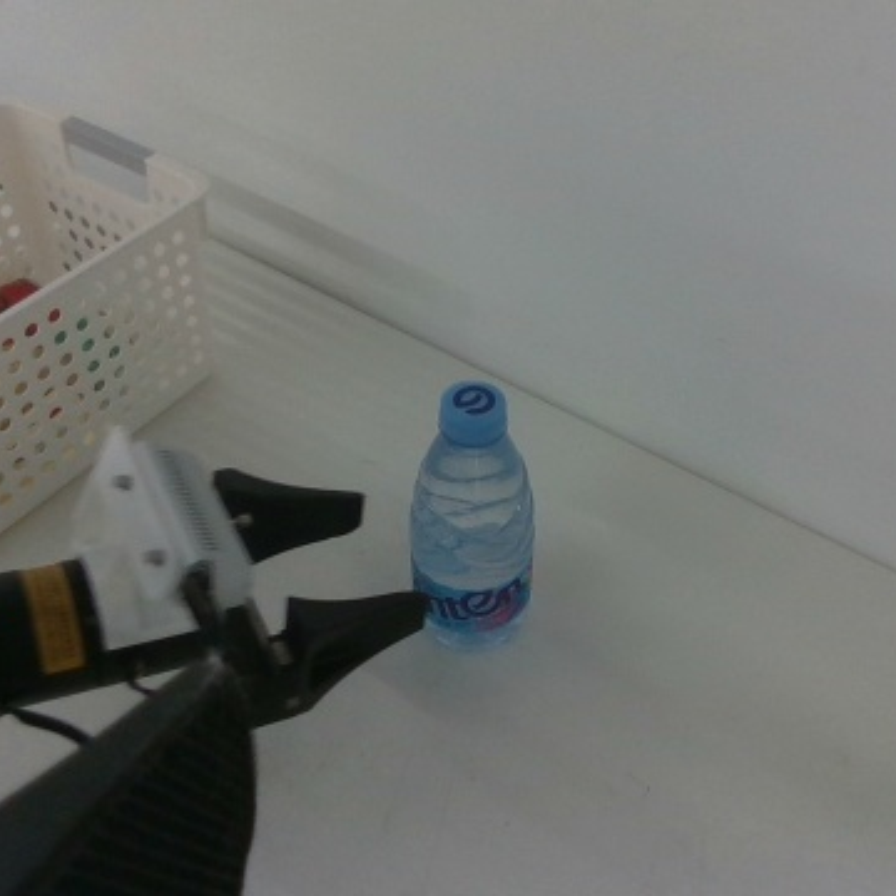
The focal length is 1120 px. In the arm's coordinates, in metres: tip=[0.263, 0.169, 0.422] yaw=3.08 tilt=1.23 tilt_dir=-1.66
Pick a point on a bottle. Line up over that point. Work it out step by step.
Bottle: pixel (474, 521)
Going straight down, the gripper lands: below the image
Error right in the image ≈ -0.018 m
Error up in the image ≈ 0.328 m
Image right, in the arm's axes = (cos(yaw), sin(yaw)) = (cos(3.08), sin(3.08)) = (-0.998, 0.062)
Image up, in the arm's axes = (-sin(yaw), cos(yaw)) = (-0.062, -0.998)
Move = error right × image right + error up × image up = -0.018 × (-0.998, 0.062) + 0.328 × (-0.062, -0.998) = (-0.002, -0.328) m
New position = tip + move = (0.263, 0.169) + (-0.002, -0.328) = (0.261, -0.159) m
Distance to move = √((-0.002)² + (-0.328)²) = 0.328 m
Lined up already (within 0.02 m)? 0.328 ≥ 0.02, so no
